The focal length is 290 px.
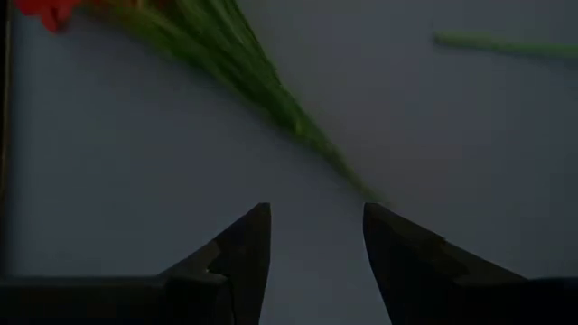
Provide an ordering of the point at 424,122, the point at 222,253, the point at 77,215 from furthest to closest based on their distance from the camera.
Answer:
1. the point at 424,122
2. the point at 77,215
3. the point at 222,253

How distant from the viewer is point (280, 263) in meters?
0.192

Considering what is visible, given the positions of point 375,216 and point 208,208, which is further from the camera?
point 208,208

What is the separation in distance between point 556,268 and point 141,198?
0.297 metres

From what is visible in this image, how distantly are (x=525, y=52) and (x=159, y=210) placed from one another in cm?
27.6

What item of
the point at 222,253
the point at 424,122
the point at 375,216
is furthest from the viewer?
the point at 424,122

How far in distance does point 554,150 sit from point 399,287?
0.219 metres

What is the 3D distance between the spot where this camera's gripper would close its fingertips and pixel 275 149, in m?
0.088

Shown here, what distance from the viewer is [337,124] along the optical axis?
0.638 feet

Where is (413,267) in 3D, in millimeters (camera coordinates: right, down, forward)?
(29, 24, 70)

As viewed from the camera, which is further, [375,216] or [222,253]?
[375,216]

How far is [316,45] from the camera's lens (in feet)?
0.629

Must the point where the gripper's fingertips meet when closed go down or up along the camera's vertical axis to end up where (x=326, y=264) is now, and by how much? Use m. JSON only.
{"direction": "down", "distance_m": 0.047}

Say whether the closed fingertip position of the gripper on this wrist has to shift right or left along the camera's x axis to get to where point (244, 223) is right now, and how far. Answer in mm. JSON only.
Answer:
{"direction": "left", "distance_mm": 24}

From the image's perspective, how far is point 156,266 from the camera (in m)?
0.183

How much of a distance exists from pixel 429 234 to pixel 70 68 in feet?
0.690

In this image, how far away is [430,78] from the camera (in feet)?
0.660

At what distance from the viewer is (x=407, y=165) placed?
0.658 ft

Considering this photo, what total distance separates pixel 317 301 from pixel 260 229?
0.134 m

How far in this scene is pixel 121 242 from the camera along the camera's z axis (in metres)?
0.181

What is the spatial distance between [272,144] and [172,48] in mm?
86

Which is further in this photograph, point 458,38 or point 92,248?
point 458,38

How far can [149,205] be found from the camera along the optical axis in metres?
0.182

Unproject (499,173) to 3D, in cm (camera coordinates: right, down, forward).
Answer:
(15.0, 0.6, 20.8)

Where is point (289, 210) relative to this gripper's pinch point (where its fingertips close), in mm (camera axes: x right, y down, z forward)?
(-11, 10, 83)

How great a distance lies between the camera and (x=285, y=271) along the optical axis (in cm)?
19.3

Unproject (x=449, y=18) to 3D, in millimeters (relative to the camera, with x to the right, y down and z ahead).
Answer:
(110, -103, 202)
